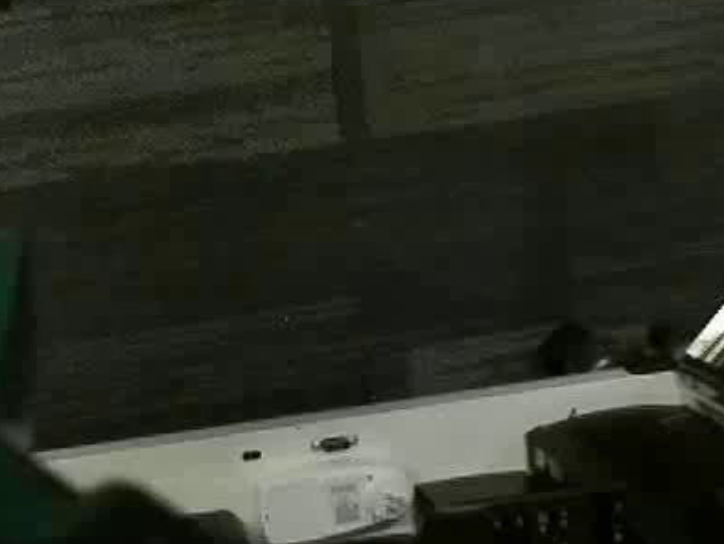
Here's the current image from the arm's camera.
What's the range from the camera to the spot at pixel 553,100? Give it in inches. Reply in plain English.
Measured from the camera, the spot at pixel 553,100 is 64.6 in away.
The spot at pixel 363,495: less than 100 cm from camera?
No.
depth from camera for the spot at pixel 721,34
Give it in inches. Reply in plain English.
The range from the camera to the spot at pixel 721,34 is 66.3 in.
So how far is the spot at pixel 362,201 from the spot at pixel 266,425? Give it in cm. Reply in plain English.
A string stretched from the spot at pixel 362,201 to the spot at pixel 266,425 would measure 31.4 cm.
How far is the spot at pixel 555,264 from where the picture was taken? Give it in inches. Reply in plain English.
Measured from the camera, the spot at pixel 555,264 is 66.1 in away.
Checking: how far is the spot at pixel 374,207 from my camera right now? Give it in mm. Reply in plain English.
From the viewpoint of this photo, the spot at pixel 374,207 is 1610 mm away.
